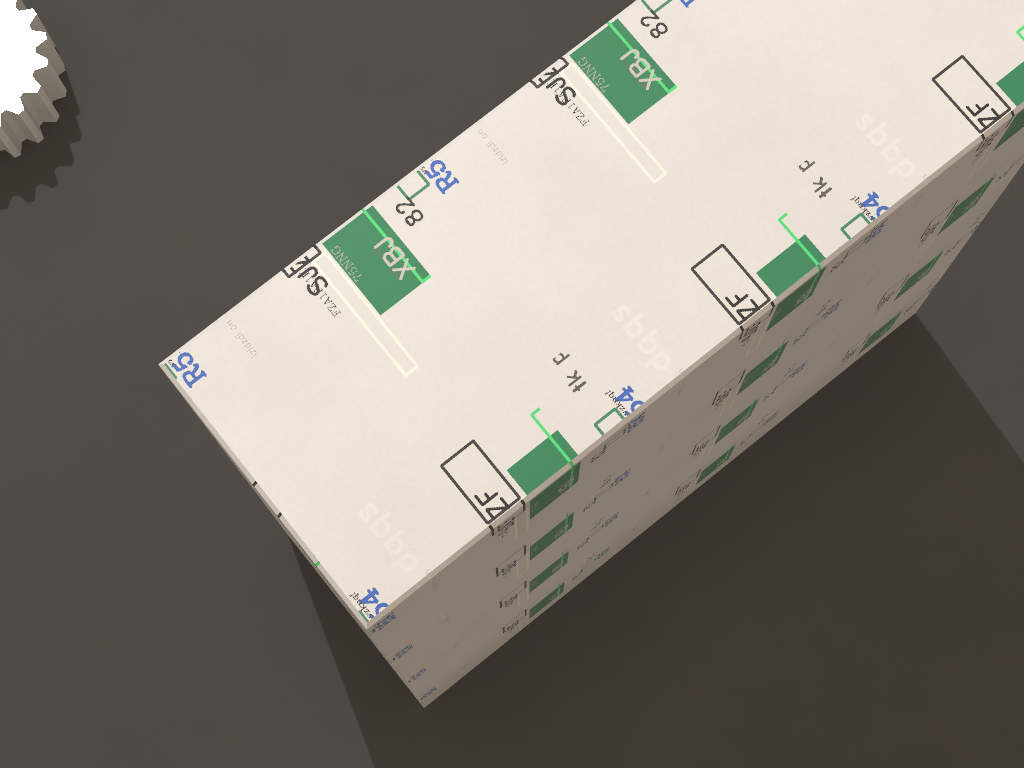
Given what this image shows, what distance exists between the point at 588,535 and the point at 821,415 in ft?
0.380

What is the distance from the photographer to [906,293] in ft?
1.648

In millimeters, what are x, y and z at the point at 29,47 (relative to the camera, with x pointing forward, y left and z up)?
(558, 127, 89)

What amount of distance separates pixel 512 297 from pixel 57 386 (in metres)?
0.235

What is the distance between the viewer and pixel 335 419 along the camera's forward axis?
35.7cm

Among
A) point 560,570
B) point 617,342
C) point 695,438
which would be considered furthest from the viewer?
point 560,570

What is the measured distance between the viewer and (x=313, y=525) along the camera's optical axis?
353 mm

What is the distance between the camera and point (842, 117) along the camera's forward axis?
36.8 centimetres

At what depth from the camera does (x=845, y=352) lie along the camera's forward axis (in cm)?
52.1

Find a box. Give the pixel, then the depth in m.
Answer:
[604, 299], 0.361 m

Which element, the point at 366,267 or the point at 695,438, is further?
the point at 695,438

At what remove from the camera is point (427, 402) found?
1.173ft

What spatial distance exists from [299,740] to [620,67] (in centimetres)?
23.7

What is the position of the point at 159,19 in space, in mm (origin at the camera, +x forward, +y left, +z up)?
(584, 97, 101)

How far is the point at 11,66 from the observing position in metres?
0.557

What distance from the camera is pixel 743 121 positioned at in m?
0.368

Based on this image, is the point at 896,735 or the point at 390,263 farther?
the point at 896,735

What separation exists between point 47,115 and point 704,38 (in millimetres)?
257
